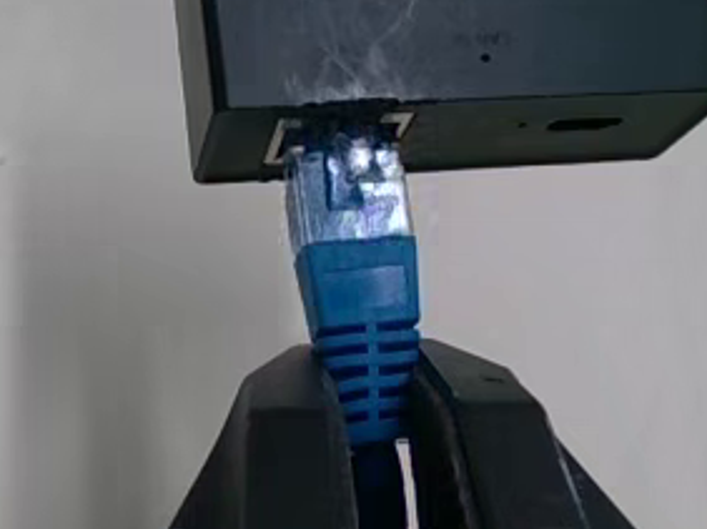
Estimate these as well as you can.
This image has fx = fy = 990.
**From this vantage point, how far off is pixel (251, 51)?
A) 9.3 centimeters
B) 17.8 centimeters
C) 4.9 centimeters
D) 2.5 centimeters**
A) 9.3 centimeters

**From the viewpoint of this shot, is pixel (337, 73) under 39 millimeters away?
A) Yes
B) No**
B) No

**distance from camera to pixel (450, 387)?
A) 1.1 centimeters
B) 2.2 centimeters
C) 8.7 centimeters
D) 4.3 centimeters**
C) 8.7 centimeters

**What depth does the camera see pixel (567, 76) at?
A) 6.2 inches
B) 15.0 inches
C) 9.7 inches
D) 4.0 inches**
D) 4.0 inches

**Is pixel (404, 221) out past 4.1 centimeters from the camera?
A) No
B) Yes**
B) Yes

